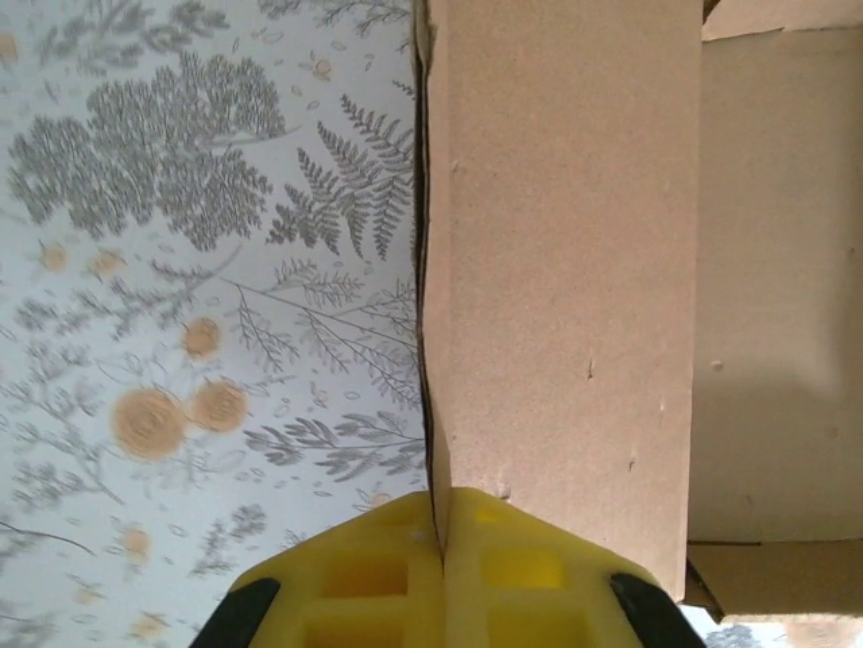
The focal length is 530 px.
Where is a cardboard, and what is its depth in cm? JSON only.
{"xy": [777, 398], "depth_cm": 27.6}
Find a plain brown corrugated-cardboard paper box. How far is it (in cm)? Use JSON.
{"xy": [558, 303], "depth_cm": 16.8}
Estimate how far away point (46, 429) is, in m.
0.288
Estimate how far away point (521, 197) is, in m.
0.163
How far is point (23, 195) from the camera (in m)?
0.287
